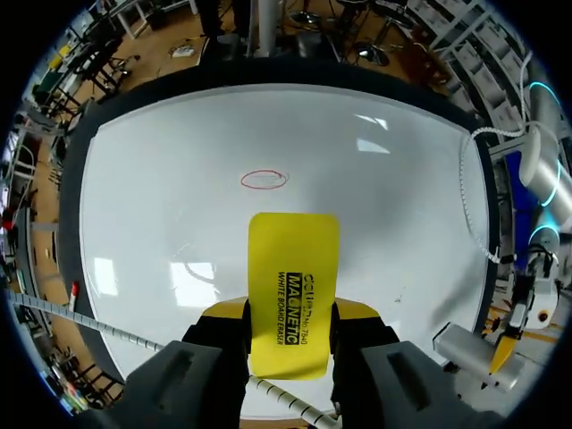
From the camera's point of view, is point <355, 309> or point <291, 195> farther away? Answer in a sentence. It's point <291, 195>.
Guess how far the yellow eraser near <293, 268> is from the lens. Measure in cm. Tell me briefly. 9cm from the camera.
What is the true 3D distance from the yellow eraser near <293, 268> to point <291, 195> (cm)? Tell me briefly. approx 14cm
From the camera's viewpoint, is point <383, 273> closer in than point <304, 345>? no
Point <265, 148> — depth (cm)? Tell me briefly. Somewhere near 22cm.
